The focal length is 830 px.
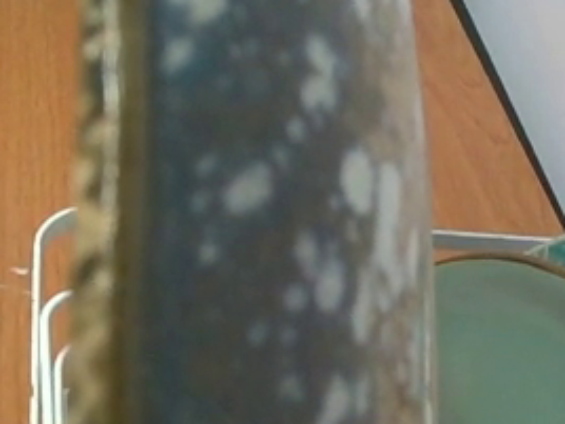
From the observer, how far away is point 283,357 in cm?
6.0

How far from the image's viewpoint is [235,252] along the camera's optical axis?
0.058 m

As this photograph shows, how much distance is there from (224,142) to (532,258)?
190 millimetres

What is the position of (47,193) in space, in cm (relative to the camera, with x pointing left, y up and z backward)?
(12.1, 0.9, -44.0)

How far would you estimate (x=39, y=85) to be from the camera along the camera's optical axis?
493 millimetres

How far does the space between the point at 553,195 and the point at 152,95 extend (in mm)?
560

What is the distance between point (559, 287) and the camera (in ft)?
0.725

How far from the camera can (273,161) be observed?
0.062 meters

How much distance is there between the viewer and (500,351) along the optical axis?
240mm

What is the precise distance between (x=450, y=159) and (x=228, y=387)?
0.517m

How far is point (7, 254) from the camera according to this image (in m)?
0.407

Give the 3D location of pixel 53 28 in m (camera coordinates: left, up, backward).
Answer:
(0.140, 0.112, -0.532)

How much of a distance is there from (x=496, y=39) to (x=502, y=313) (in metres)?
0.482

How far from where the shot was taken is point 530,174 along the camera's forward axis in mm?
572

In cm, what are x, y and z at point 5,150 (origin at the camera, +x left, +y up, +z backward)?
(14.6, 3.2, -45.2)

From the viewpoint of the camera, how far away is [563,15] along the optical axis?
0.591 metres

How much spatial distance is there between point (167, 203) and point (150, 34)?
12 mm

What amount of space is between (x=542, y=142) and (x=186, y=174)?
0.583 m
